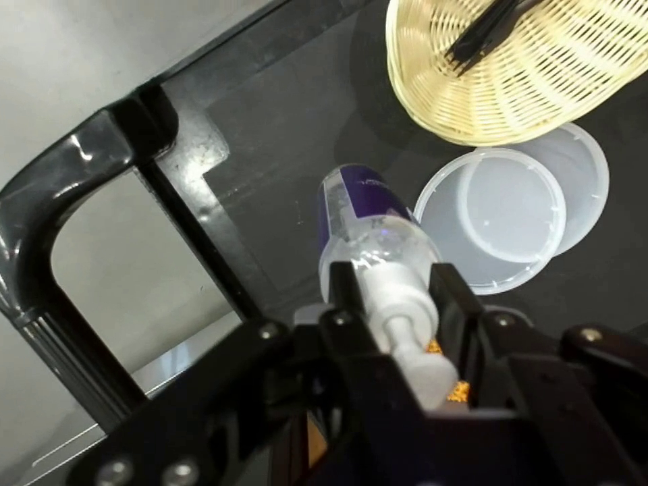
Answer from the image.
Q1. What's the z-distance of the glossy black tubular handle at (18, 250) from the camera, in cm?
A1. 29.6

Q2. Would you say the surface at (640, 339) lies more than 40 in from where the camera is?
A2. No

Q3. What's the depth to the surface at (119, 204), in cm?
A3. 120.7

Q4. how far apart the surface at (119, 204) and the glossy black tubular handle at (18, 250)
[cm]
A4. 97.0

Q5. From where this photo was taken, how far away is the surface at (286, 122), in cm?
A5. 37.5

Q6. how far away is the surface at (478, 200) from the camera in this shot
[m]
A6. 0.392

